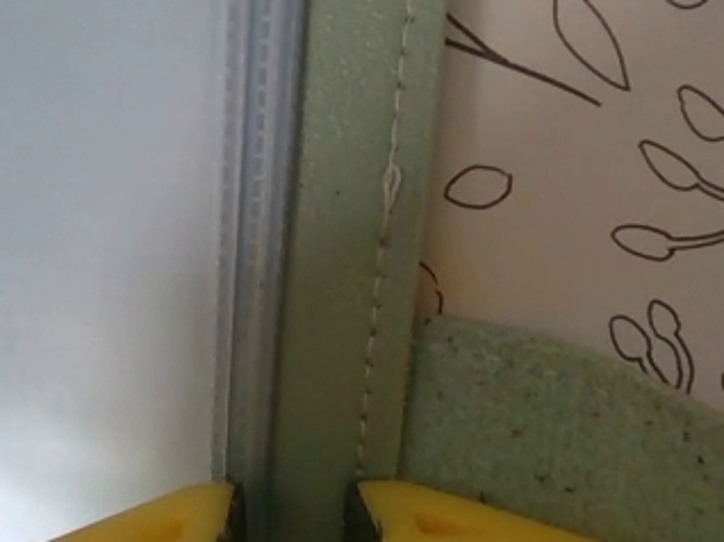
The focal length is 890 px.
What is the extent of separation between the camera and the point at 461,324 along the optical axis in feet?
0.293

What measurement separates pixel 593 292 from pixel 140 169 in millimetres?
45

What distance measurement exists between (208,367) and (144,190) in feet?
0.062

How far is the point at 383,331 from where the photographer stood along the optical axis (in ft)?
0.290

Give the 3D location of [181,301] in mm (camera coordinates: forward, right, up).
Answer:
(88, -18, -3)

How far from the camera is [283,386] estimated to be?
90 mm

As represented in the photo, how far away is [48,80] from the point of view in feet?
0.272

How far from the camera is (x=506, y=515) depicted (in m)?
0.083

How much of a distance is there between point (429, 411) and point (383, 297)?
0.043ft

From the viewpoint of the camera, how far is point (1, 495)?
10.0 cm

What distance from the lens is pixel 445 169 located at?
86 mm

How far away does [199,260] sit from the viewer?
3.37 inches

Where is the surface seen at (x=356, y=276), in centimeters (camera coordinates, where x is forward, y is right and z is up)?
(8.7, -0.1, 0.0)
